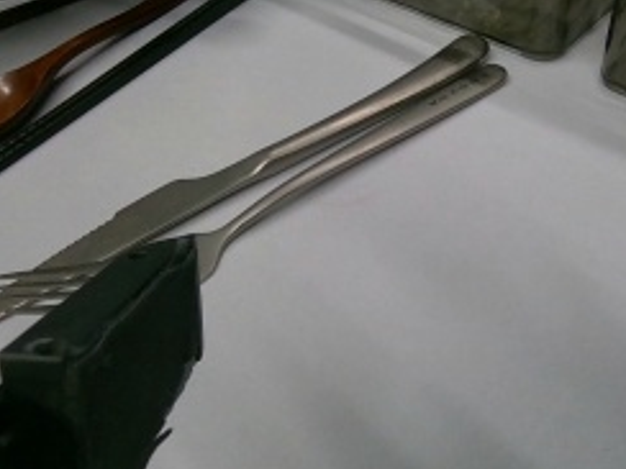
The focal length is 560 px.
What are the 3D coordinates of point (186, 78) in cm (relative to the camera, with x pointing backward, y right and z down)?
(-26.3, -5.8, -7.2)

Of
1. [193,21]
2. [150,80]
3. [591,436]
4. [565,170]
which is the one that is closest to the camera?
[591,436]

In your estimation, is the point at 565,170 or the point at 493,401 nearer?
the point at 493,401

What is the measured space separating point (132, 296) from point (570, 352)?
116mm

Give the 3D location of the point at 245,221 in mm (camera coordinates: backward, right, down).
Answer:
(-196, -23, -5)

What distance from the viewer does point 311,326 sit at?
0.546ft

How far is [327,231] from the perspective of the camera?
0.188m

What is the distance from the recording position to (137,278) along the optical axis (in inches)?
3.15

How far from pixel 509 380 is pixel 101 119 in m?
0.205

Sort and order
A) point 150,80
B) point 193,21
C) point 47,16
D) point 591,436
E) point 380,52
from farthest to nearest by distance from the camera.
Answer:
point 47,16 → point 193,21 → point 150,80 → point 380,52 → point 591,436

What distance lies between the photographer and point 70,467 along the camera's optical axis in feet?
0.211

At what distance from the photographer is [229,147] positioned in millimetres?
225

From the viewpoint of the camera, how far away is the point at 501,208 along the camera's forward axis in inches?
6.97

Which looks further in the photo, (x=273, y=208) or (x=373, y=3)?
(x=373, y=3)

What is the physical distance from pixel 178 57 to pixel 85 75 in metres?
0.046

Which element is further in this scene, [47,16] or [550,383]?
[47,16]

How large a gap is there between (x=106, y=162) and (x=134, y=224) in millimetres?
45

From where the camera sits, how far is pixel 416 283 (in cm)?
16.7

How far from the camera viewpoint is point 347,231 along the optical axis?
18.6 centimetres

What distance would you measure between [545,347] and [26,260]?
0.176 meters

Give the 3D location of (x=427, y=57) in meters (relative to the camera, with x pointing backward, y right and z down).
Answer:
(-0.235, 0.049, -0.076)

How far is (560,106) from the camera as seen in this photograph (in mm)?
201

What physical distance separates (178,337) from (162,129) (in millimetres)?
173
